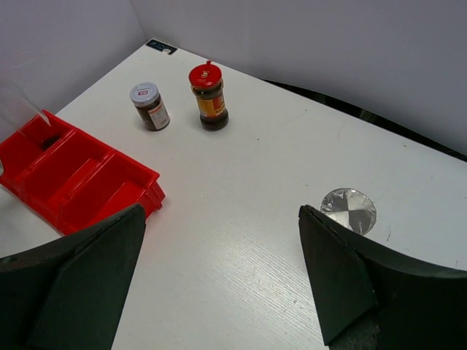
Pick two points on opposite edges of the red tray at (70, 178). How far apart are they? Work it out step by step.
Actual size ≈ 18.3 cm
Edges: (52, 225), (99, 141)
Size in the image = √((99 − 52)² + (225 − 141)²) = 96 px
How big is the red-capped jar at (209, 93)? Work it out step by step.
Actual size ≈ 14.2 cm
Edges: (202, 65), (219, 128)
Size in the image = √((219 − 202)² + (128 − 65)²) = 65 px
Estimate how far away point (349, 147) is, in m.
0.598
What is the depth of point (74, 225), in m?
0.535
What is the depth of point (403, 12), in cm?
46.8
